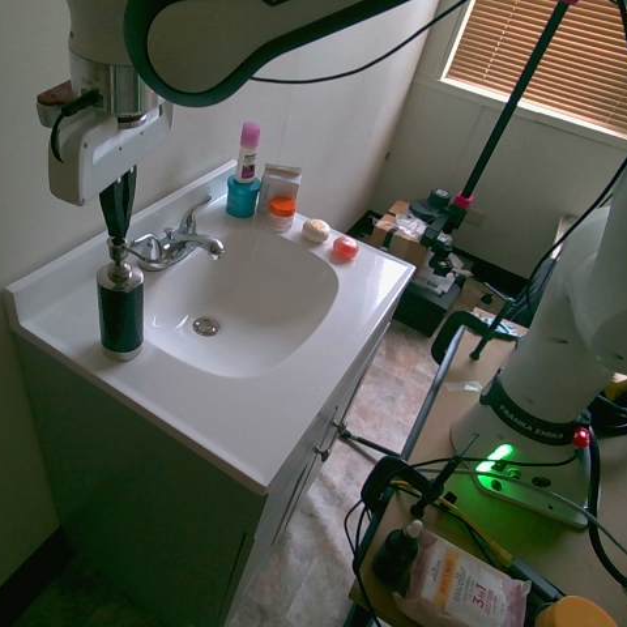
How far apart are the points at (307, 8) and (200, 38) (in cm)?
8.1
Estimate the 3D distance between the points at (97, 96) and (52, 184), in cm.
9.6
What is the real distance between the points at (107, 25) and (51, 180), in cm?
15.1
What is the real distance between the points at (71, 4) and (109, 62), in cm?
5.4
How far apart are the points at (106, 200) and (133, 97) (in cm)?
14.2
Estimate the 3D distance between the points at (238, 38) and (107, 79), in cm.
16.2
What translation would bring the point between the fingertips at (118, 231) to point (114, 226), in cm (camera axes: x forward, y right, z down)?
-1.7, -0.1, -0.4
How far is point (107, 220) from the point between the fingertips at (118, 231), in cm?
2.5
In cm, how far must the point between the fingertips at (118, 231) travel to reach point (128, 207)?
4.0
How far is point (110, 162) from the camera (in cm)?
54.2
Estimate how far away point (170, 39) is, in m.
0.377
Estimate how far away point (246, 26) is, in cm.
37.7
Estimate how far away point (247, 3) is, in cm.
36.9
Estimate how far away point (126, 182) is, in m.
0.603
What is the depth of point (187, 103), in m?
0.424
